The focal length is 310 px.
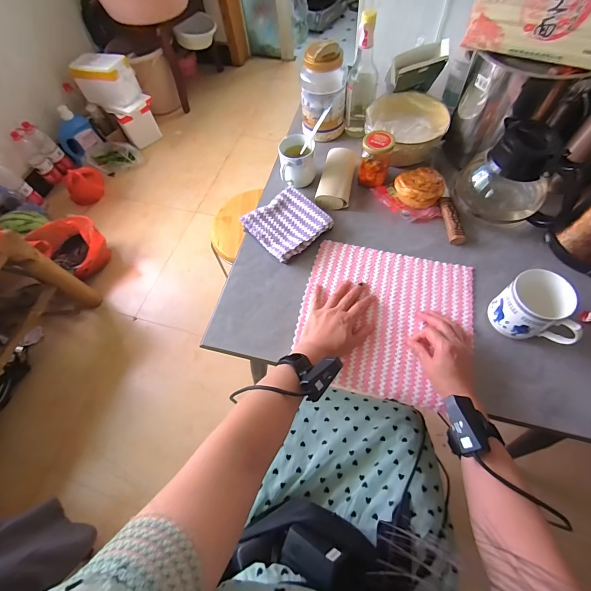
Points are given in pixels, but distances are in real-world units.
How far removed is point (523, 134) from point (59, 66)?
1983 millimetres

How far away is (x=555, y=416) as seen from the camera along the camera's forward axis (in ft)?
1.58

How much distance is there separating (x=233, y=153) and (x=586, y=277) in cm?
156.9

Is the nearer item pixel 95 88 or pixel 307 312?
pixel 307 312

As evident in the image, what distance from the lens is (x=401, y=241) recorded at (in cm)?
64.2

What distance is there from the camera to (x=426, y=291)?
1.924 feet

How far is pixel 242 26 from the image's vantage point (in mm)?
1893

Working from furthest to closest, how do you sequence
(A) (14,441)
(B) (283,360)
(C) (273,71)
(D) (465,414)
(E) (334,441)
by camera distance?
(C) (273,71) → (A) (14,441) → (E) (334,441) → (B) (283,360) → (D) (465,414)

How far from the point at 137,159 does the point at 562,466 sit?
7.358ft

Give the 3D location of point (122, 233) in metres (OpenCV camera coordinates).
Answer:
(-0.813, -0.290, 1.469)

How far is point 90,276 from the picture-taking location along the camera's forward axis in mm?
1324

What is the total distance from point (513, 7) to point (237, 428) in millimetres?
716

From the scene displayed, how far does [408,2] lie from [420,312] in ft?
2.30

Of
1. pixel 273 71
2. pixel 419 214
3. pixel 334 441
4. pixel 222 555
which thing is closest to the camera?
pixel 222 555

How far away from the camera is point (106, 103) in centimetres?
158.5

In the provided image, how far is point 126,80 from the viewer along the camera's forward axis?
1.54 metres

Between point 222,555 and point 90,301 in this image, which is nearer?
point 222,555

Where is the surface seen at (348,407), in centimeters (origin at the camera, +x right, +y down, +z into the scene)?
(11.0, 23.1, 64.3)

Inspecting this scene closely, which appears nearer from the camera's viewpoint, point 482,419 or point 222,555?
point 222,555

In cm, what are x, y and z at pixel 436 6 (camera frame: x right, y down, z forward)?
(31.2, -63.8, 68.9)

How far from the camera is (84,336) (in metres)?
1.26

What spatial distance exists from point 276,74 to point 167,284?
1522 millimetres

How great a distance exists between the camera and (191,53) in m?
1.92
